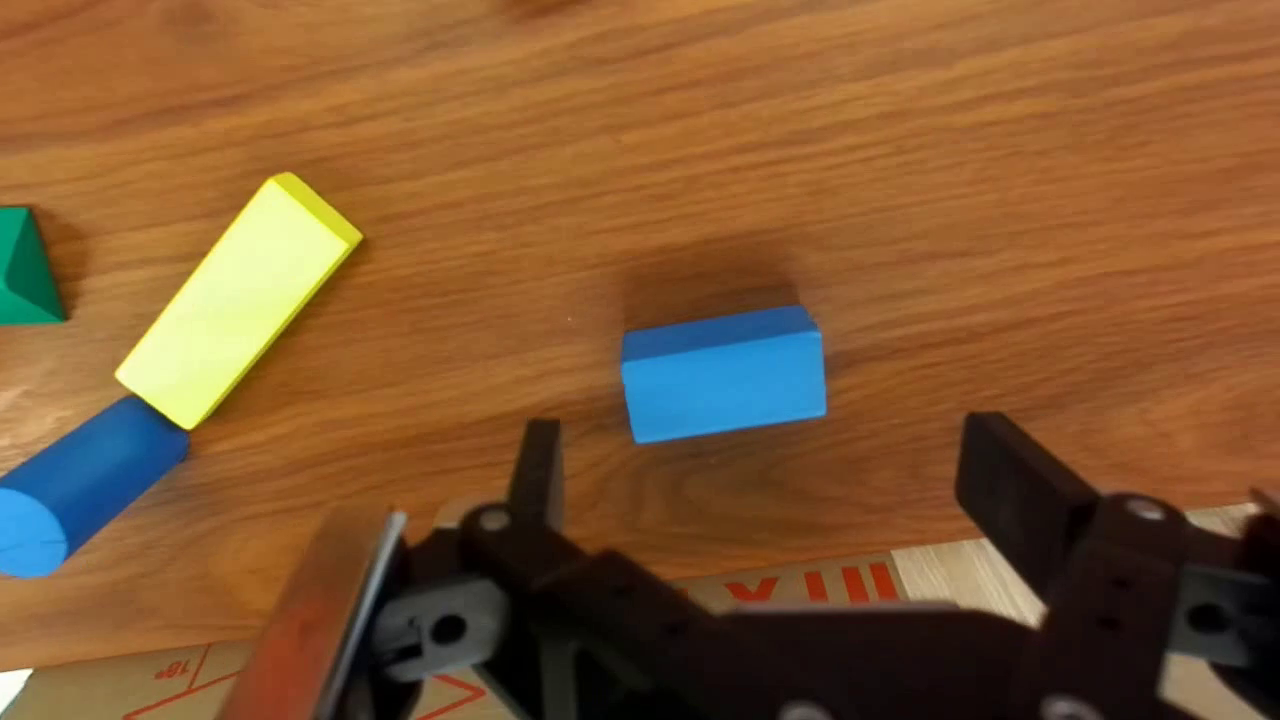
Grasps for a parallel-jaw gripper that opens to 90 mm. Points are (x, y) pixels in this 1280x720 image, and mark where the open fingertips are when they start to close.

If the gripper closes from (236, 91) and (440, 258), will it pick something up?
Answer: No

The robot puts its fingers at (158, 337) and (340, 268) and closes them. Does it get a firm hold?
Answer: No

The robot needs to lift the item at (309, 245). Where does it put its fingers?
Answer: [[179, 245], [313, 353]]

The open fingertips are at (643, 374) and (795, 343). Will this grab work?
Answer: No

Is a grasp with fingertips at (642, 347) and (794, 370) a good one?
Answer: No

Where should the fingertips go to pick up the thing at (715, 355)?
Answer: [[713, 247], [723, 456]]

